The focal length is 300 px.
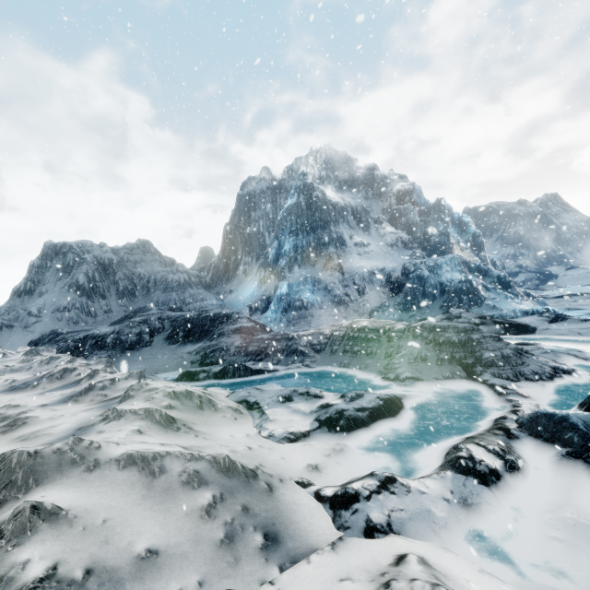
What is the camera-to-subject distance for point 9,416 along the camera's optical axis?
6660 millimetres

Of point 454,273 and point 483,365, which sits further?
point 454,273

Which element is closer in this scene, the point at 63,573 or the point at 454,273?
the point at 63,573

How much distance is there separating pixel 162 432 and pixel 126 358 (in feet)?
40.1

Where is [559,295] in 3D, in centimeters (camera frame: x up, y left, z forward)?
(-5, -2659, 2970)

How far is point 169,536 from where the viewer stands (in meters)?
3.23

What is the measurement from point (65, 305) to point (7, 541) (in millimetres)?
31619

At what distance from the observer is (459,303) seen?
71.2 ft

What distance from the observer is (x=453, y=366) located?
9773mm

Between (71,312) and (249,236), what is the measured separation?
25774 millimetres

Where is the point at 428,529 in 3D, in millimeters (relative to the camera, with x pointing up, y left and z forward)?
(-3027, -1719, 3807)

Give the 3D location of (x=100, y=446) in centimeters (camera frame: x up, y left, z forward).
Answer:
(-223, 287, 434)

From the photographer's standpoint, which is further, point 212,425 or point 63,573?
point 212,425

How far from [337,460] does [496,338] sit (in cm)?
810

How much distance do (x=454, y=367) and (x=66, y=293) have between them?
33.9m

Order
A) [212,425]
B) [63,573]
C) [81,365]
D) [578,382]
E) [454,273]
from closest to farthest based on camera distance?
1. [63,573]
2. [212,425]
3. [578,382]
4. [81,365]
5. [454,273]

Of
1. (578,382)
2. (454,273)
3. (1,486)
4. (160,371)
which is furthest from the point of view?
(454,273)

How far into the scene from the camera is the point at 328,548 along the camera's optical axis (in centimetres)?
349

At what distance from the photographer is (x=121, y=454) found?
4.23 m

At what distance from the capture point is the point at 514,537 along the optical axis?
380cm

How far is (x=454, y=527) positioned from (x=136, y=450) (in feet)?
14.8

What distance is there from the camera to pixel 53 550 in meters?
2.77

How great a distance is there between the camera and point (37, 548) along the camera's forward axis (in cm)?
274
